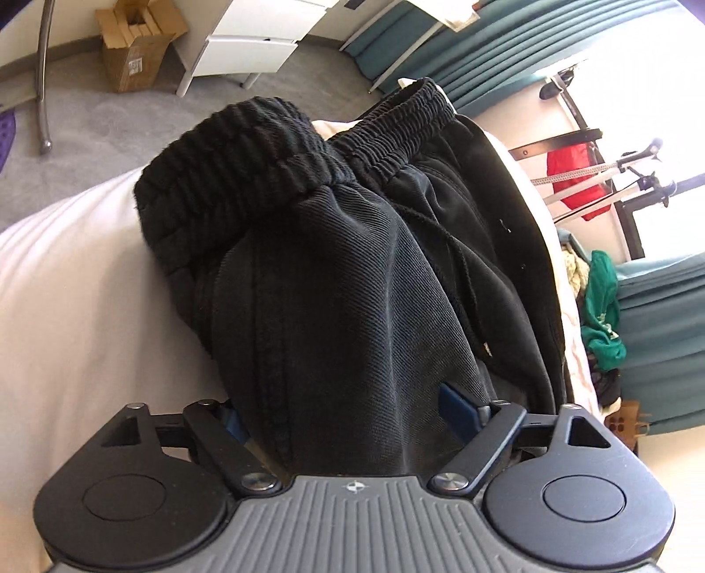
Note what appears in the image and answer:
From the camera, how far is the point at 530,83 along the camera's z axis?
1.22 metres

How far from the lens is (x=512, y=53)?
1.15 metres

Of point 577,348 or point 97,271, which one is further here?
point 577,348

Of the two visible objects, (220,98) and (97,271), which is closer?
(97,271)

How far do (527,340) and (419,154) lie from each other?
213 mm

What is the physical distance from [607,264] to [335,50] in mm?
1891

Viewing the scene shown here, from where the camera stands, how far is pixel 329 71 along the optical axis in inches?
54.76

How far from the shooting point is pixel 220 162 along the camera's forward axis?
0.399 feet

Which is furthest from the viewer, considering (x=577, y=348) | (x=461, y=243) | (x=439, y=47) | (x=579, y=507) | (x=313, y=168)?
(x=439, y=47)

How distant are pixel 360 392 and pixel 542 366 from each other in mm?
264

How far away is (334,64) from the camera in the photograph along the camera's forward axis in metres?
1.44

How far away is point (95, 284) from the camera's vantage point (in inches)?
5.38

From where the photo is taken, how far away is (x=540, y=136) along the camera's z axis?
1364mm

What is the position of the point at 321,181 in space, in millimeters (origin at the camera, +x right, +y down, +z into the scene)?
(-14, -50, 126)

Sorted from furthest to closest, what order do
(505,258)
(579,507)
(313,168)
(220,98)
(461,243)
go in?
(220,98), (505,258), (461,243), (313,168), (579,507)

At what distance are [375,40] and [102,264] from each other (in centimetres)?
201.0

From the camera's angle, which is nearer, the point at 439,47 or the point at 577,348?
the point at 577,348

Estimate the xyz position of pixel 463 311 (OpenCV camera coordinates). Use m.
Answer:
(0.094, 0.005, 0.279)

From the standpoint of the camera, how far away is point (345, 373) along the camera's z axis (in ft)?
0.39

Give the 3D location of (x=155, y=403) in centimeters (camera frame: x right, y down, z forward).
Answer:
(-10.7, 5.2, 14.7)

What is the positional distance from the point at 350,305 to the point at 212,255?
0.07 m

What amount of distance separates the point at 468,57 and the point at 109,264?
1881 millimetres

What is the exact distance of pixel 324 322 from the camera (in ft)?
0.40
